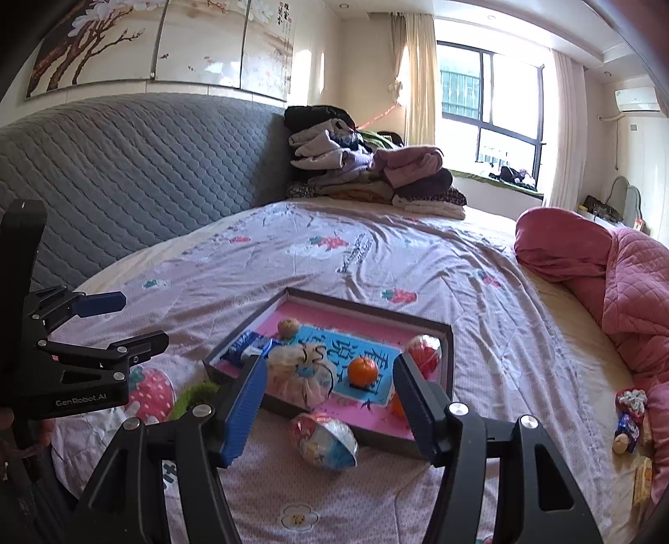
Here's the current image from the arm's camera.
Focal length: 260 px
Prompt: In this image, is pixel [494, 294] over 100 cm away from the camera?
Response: No.

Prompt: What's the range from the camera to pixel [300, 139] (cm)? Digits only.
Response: 130.3

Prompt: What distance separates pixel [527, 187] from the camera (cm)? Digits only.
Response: 210.2

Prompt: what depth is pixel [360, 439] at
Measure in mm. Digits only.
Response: 234

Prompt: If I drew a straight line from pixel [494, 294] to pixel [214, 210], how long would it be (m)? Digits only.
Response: 1.026

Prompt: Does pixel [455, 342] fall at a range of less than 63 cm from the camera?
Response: Yes.

